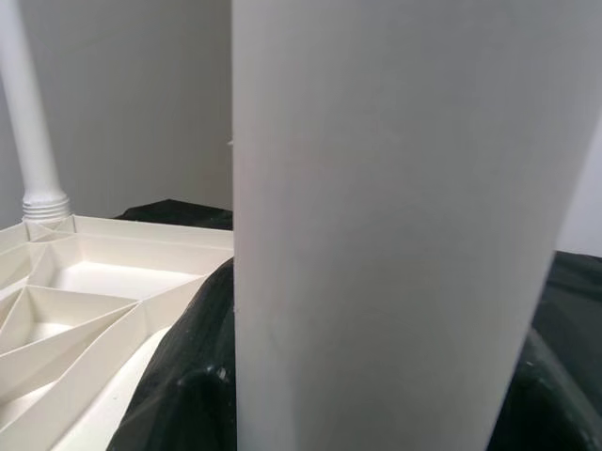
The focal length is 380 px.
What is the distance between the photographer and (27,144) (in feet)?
1.34

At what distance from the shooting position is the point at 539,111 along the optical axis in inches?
1.93

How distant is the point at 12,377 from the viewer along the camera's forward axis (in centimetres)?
24.2

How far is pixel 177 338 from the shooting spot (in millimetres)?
62

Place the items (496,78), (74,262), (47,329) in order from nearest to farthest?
1. (496,78)
2. (47,329)
3. (74,262)

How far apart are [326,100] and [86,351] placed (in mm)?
267

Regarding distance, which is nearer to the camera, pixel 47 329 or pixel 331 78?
pixel 331 78

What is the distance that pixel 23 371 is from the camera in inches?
9.68

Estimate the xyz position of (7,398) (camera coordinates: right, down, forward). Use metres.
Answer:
(-0.184, 0.111, 0.235)

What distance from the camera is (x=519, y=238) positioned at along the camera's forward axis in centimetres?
5.5

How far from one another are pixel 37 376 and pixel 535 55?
0.31 m

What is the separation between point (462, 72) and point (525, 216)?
23 mm

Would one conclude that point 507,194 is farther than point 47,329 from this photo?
No

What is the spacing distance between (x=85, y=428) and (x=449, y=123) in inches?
10.22

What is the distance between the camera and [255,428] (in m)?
0.06

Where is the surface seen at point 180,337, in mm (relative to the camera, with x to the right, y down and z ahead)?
(-20, 19, 62)

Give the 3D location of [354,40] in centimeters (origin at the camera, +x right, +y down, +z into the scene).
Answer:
(0.6, -2.2, 4.6)

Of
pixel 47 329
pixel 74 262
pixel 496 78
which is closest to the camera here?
pixel 496 78

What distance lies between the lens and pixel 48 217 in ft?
1.38

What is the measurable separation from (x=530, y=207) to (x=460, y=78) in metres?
0.02

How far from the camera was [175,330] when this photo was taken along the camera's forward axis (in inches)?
2.57

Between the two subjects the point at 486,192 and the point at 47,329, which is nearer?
the point at 486,192

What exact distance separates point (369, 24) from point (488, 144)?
0.02m
